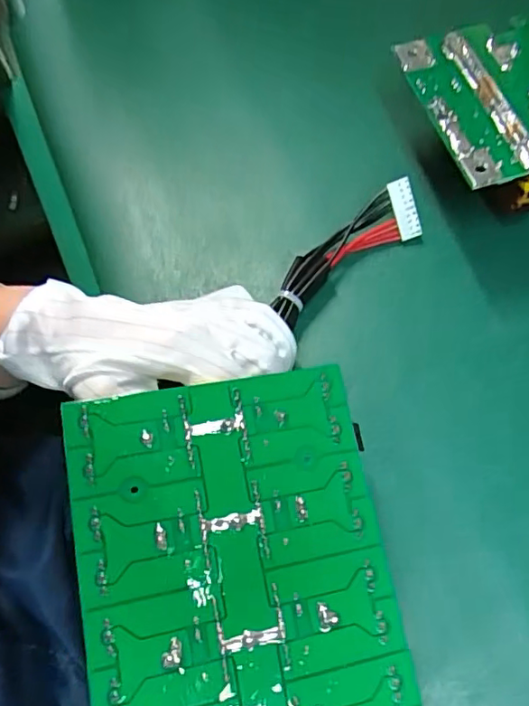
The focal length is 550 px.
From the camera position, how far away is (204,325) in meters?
0.301

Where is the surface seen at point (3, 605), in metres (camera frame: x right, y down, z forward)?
(-0.167, 0.167, 0.362)

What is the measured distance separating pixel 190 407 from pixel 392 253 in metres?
0.183

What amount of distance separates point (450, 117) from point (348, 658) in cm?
29.7

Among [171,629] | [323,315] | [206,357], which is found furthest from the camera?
[323,315]

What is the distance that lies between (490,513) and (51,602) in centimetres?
29.2

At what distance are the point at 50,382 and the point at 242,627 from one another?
0.549 feet

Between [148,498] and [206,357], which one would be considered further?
[206,357]

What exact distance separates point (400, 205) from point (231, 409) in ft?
0.609

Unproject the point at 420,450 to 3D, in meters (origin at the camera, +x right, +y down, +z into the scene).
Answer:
(0.092, 0.058, 0.306)

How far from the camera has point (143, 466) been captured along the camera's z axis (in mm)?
249

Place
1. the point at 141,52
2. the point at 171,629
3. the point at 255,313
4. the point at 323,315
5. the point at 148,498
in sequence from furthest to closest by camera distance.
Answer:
the point at 141,52, the point at 323,315, the point at 255,313, the point at 148,498, the point at 171,629

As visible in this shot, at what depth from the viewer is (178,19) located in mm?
621

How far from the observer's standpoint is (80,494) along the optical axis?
0.242m

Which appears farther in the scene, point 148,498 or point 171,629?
point 148,498

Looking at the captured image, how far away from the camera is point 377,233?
1.199ft

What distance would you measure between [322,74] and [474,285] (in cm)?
38.9

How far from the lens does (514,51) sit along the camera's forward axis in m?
0.351

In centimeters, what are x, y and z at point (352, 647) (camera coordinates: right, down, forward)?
(3.8, 12.8, 21.7)

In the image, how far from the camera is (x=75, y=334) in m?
0.300

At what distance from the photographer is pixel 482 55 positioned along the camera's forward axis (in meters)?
0.354

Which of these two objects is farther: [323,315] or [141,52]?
[141,52]

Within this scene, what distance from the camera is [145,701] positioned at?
0.678 feet
